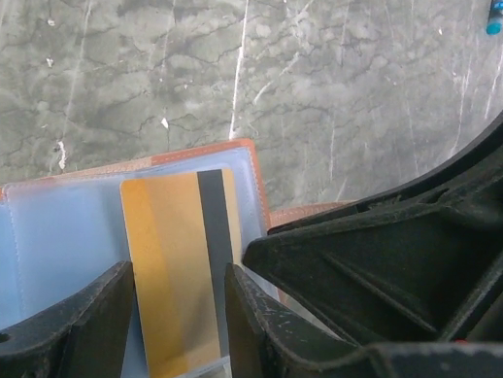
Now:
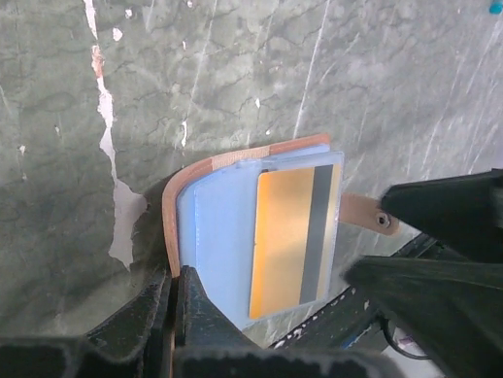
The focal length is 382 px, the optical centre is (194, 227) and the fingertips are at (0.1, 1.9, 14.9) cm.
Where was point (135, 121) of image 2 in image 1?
out of view
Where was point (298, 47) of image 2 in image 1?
[212, 65]
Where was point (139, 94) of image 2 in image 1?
out of view
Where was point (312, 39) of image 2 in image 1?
[230, 57]
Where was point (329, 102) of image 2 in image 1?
[273, 124]
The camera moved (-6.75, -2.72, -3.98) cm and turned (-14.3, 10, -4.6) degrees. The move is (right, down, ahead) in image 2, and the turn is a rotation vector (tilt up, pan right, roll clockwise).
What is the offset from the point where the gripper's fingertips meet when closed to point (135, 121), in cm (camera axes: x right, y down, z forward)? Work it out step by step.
Match in image 1: out of view, so can't triangulate
Depth ≈ 14.7 cm
Right of the camera = (x − centre x) × depth / focal length = (135 − 194) × 14.7 / 382 = -2.3 cm
Down from the camera = (y − centre y) × depth / focal length = (121 − 227) × 14.7 / 382 = -4.1 cm
From the fingertips = (right, down, depth) − fingertips = (-2.3, -4.1, 14.7) − (0.1, 1.9, 14.9) = (-2.4, -6.0, -0.2) cm
Between the fingers? no
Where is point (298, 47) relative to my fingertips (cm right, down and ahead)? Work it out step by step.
Match in image 1: (212, 65)
Lens distortion: small
Without the rotation = (212, 65) rotated by (14.3, -10, 4.6) degrees = (162, -65)
Disparity in x = 162 − 298 = -136 px
Pixels from centre = 162 − 194 = -32 px
Depth = (focal length × move right − pixels from centre × move ahead) / disparity = (382 × (-6.75) − (-32) × (-3.98)) / (-136) = (-2578.5 − 127.36) / (-136) = -2705.86 / (-136) = 19.9 cm
Right of the camera = (x − centre x) × depth / focal length = (298 − 194) × 19.9 / 382 = 5.4 cm
Down from the camera = (y − centre y) × depth / focal length = (47 − 227) × 19.9 / 382 = -9.4 cm
From the fingertips = (right, down, depth) − fingertips = (5.4, -9.4, 19.9) − (0.1, 1.9, 14.9) = (5.3, -11.3, 5.0) cm
Between the fingers? no
